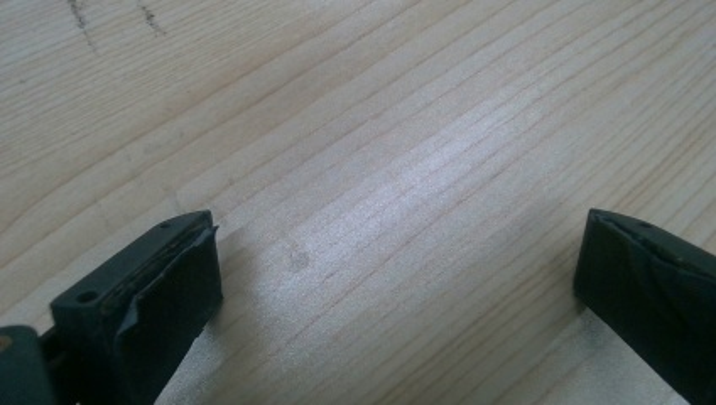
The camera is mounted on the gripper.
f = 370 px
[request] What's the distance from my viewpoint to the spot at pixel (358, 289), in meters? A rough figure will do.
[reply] It's about 0.10 meters away.
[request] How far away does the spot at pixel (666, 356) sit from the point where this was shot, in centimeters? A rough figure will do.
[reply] Somewhere near 7 centimeters.
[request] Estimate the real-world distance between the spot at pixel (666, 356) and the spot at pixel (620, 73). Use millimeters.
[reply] 96 millimeters or so.
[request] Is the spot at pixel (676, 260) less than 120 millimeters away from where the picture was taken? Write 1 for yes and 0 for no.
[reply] 1
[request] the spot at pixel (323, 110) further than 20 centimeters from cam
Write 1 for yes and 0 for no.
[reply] 0
